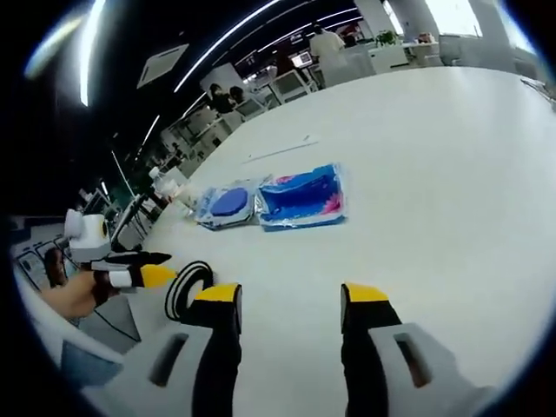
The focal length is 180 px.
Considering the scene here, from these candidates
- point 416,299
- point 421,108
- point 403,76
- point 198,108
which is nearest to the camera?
point 416,299

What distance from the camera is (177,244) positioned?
16.07 inches

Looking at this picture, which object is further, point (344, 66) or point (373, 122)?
point (344, 66)

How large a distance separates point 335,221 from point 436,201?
0.13 metres

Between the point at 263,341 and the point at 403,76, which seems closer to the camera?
the point at 263,341

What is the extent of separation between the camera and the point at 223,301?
7.7 centimetres

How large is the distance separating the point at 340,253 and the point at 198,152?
17.327 ft

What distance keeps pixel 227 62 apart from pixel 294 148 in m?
6.42

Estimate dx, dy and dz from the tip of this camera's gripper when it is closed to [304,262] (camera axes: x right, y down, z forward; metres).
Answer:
(0.010, 0.012, 0.075)

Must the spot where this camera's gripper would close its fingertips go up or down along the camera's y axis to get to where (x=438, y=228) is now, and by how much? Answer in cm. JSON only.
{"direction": "up", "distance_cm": 3.1}

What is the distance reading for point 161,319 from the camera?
24.2 centimetres

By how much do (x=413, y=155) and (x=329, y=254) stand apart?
7.68 inches

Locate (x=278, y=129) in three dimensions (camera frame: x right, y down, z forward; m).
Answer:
(-0.028, -0.261, 0.606)

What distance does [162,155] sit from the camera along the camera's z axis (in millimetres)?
4454

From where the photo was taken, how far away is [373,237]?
0.18 metres

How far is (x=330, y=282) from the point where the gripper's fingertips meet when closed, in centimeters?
5.9

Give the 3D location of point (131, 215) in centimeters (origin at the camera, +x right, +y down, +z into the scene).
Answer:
(-70.1, 5.0, 60.8)

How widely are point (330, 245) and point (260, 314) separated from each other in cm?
11.4

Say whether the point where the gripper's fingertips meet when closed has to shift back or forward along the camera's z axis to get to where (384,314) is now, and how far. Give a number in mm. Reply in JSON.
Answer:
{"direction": "back", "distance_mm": 63}

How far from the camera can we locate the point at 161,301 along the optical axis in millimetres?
281

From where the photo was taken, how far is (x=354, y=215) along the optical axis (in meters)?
0.21

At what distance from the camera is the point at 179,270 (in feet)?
1.05

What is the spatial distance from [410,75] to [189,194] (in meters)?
0.89

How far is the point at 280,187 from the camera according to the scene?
0.918 feet

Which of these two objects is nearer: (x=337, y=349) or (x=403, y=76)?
(x=337, y=349)

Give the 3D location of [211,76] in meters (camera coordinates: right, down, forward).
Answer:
(-2.418, -4.112, 4.499)

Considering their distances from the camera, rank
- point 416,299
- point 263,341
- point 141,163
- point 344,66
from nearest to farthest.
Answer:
point 416,299
point 263,341
point 344,66
point 141,163
